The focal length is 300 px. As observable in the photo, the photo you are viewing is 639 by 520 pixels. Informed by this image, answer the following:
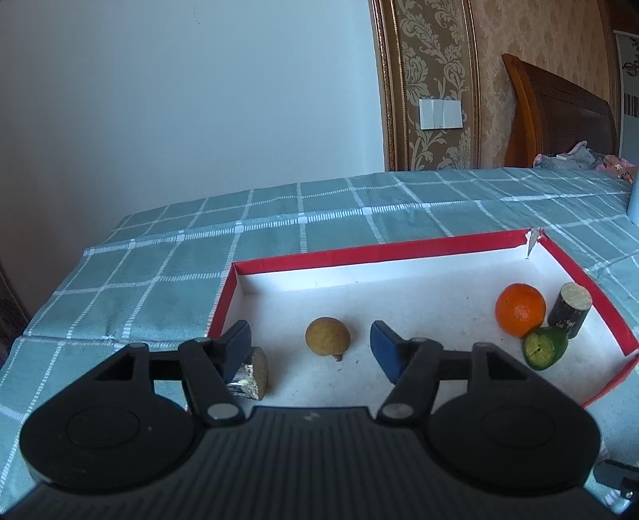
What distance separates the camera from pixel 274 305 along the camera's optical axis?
0.258 meters

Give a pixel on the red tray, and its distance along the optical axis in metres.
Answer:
[380, 252], 0.265 metres

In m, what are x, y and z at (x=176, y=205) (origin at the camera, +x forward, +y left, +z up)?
(0.556, 0.272, 0.095)

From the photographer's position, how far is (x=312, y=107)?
0.715m

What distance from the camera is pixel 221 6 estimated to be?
517mm

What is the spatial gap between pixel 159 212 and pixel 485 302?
565 millimetres

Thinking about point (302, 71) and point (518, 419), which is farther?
point (302, 71)

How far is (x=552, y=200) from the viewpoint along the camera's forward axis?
15.76 inches

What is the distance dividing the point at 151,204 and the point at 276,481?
79.2 cm

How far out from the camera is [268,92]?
2.179 ft

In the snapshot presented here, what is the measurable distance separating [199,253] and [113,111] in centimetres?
52.4

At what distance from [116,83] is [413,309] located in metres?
0.781

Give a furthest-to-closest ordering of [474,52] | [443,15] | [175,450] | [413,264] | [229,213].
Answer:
[474,52], [443,15], [229,213], [413,264], [175,450]

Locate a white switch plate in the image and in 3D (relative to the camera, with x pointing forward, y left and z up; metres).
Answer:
(440,114), at (0.749, -0.382, 0.405)

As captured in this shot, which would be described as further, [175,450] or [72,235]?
[72,235]

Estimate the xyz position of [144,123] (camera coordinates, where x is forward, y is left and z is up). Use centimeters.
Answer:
(59.9, 40.6, 31.7)

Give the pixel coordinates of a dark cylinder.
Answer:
[569, 310]

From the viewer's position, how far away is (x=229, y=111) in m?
0.658

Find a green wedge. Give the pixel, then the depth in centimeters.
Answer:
(545, 352), 15.0 centimeters

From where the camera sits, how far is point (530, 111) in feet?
2.568

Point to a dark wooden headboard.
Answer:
(559,116)

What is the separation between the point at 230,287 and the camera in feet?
0.804

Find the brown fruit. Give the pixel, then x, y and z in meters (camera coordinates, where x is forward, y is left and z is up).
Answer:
(328, 335), at (0.192, -0.012, -0.055)
